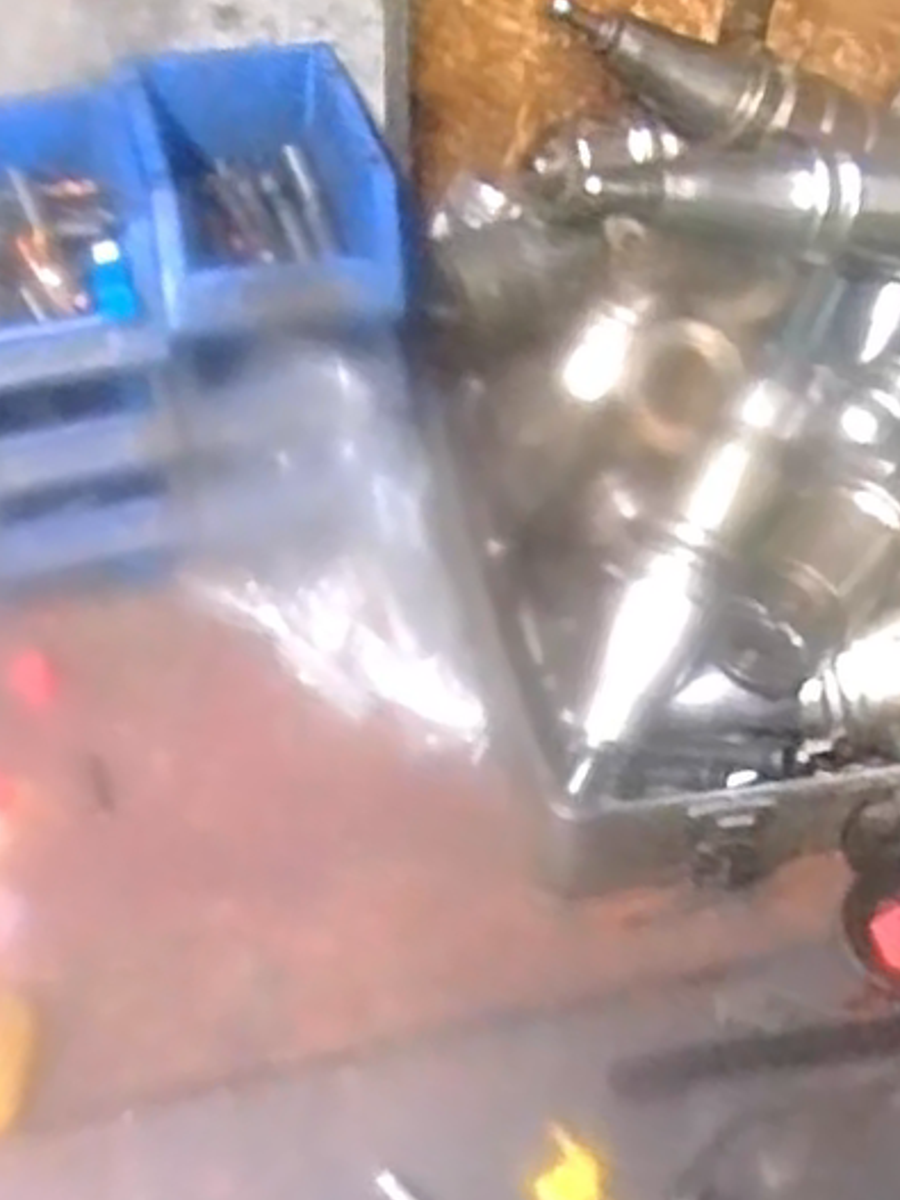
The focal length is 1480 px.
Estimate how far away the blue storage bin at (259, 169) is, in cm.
68.4
